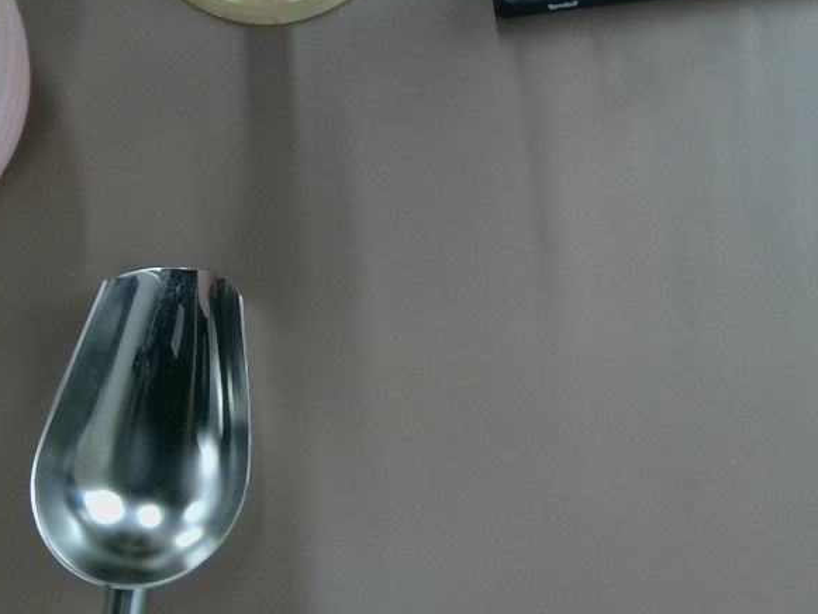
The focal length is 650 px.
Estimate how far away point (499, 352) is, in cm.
33.3
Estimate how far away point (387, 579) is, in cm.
32.2
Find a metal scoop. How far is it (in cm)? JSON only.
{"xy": [140, 466], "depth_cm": 29.2}
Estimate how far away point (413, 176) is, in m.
0.340
